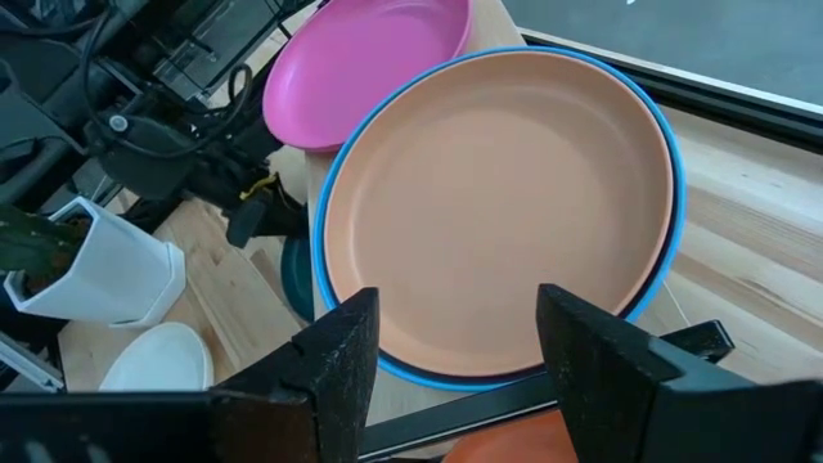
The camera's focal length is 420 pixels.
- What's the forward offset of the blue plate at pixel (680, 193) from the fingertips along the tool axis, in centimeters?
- 7.8 cm
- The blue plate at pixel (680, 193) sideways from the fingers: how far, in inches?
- right: 4.0 in
